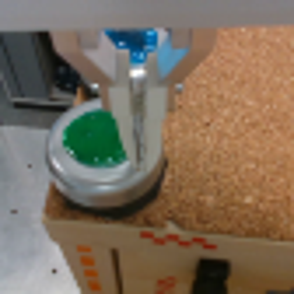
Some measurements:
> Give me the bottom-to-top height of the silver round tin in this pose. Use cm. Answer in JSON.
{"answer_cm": 3.9}
